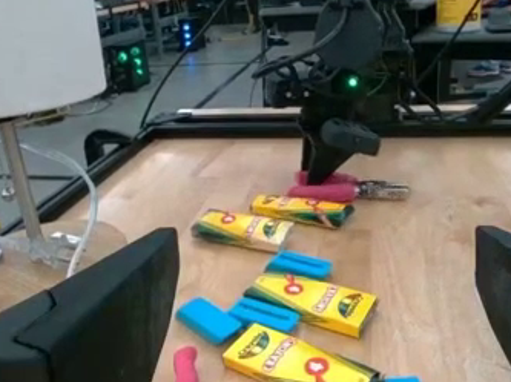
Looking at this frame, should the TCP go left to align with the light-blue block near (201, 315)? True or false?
True
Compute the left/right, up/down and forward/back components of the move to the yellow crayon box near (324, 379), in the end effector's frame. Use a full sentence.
Using the gripper's own axes, the move from the fingertips to the yellow crayon box near (324, 379) is 1.9 cm right, 17.2 cm down and 13.8 cm forward.
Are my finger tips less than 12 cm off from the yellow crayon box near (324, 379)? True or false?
False
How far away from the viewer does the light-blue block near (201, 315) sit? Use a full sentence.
The light-blue block near (201, 315) lies at roughly 36.9 cm from the camera.
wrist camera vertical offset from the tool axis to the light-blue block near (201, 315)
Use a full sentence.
On the wrist cam picture, the light-blue block near (201, 315) is away from where the fingers aim, vertically, by 18.1 cm down.
